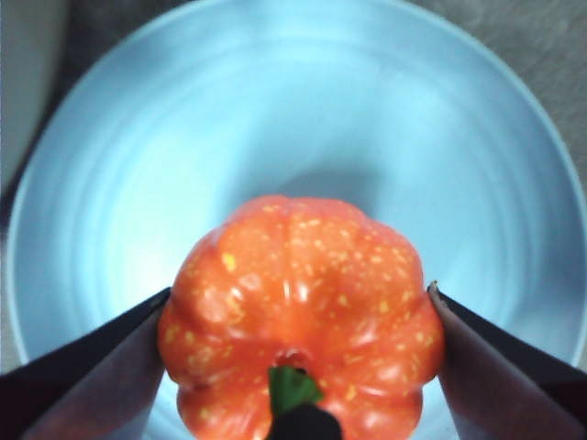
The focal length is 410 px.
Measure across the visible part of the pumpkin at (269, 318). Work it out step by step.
Real size ≈ 7.1 cm
Endpoints: (161, 318), (437, 318)
Apparent size = 437 − 161 = 276 px
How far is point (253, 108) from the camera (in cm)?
16.3
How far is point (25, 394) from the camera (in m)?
0.066
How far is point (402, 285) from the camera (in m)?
0.100
